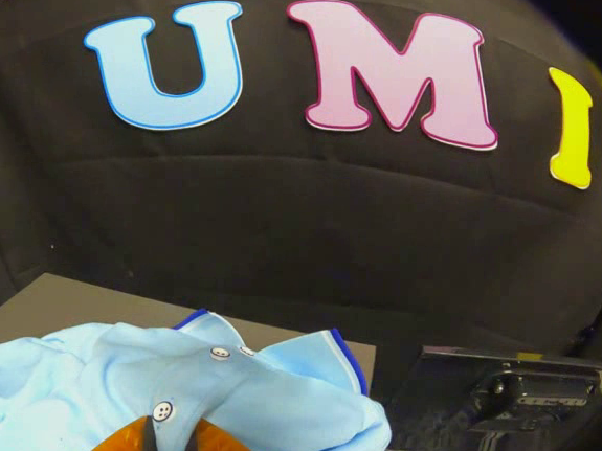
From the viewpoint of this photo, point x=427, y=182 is 65.8 cm away.
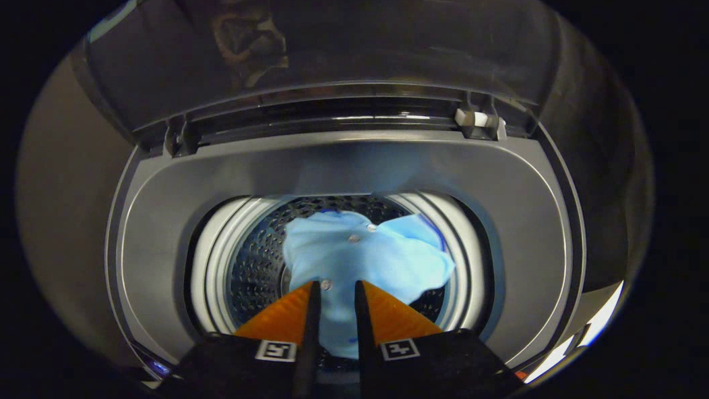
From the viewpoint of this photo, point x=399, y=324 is 8.5 cm away.
